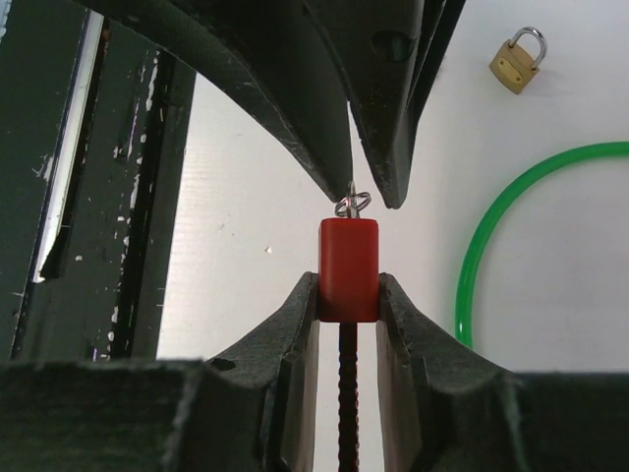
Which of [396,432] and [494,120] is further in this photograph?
[494,120]

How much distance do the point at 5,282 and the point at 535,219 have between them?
391 millimetres

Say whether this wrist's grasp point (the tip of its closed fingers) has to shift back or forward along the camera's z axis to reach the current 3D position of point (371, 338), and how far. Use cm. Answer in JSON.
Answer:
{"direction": "forward", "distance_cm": 15.5}

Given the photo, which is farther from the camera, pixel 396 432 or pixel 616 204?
pixel 616 204

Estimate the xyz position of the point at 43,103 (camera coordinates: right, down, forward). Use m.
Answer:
(-0.204, -0.100, 0.339)

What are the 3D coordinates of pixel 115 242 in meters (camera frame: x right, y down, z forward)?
(-0.141, 0.005, 0.317)

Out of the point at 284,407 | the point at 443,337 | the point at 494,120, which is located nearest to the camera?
the point at 284,407

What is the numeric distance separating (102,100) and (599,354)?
1.412 feet

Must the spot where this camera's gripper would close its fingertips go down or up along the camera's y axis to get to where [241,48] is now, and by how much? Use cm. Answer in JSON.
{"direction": "up", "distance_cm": 5.3}

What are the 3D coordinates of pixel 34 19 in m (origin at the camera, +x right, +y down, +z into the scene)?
(-0.221, -0.172, 0.357)

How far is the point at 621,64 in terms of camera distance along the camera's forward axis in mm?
364

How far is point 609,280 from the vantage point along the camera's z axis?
0.316 m

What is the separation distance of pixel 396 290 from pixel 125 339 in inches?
9.67

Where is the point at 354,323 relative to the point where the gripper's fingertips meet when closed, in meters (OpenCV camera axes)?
(-0.001, 0.008, -0.027)

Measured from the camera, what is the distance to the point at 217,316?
1.011ft

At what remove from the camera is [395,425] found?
9.7 centimetres

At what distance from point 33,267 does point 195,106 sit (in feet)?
0.536

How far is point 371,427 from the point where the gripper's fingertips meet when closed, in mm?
184

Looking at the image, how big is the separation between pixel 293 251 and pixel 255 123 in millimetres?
109

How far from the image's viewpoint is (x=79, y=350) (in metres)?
0.298

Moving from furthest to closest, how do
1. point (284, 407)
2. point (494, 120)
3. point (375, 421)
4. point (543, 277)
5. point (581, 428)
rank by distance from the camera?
point (494, 120) > point (543, 277) > point (375, 421) > point (284, 407) > point (581, 428)

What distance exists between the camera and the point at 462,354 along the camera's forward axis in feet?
0.258

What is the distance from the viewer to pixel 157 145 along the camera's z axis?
0.341m

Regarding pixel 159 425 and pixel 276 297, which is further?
pixel 276 297

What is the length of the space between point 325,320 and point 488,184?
0.864 ft

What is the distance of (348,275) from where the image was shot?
12.2 centimetres

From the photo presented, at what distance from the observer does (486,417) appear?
0.140ft
